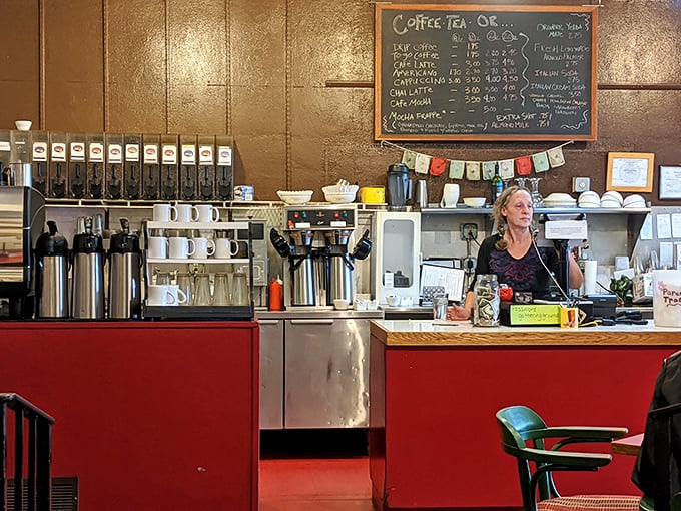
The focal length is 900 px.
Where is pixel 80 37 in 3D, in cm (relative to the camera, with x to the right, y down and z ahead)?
(-193, -161, 667)

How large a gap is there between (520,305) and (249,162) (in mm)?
3179

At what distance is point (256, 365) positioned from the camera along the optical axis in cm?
380

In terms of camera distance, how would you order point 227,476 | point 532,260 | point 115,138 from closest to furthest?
point 227,476
point 532,260
point 115,138

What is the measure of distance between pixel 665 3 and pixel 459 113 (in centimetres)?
190

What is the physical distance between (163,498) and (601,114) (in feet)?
15.5

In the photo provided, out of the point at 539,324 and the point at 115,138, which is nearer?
the point at 539,324

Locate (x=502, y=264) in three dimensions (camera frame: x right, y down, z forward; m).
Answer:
(0.85, 0.04, 4.72)

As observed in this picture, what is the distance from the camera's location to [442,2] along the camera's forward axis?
269 inches

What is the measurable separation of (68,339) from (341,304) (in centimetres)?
261

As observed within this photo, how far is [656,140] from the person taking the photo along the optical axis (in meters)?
7.00

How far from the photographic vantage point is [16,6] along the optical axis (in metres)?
6.61

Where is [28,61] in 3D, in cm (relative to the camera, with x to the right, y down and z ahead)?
(-230, -143, 664)

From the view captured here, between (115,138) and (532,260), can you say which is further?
(115,138)

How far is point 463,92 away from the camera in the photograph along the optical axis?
6828 millimetres

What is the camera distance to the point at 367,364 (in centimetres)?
605

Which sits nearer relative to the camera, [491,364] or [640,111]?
[491,364]

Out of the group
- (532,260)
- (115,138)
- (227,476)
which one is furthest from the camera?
(115,138)

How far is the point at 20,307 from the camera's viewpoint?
3.82 m

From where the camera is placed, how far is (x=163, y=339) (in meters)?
3.77

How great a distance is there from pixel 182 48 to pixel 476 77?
2.22 meters

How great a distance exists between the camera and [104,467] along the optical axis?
3.72 meters

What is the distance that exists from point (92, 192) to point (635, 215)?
3974 millimetres
